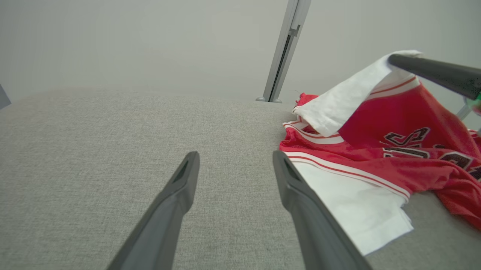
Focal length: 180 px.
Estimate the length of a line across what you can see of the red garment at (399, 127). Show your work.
True size ≈ 12.9 cm
Endpoints: (379, 185), (417, 81)
Apparent size = √((417 − 379)² + (185 − 81)²) = 111 px
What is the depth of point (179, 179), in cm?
8.4
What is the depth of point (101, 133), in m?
0.228
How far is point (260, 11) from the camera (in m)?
0.557
